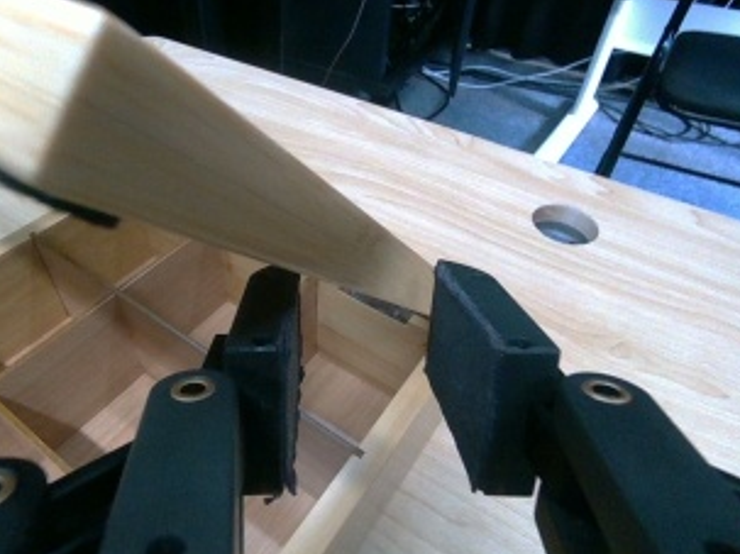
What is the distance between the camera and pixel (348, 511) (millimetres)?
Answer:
It's about 183mm away.
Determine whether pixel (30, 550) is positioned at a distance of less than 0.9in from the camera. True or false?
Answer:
false
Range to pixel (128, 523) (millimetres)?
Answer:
Pixel (128, 523) sits about 45mm away.
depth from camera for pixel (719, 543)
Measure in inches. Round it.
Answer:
2in.
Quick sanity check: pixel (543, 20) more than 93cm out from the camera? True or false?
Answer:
true
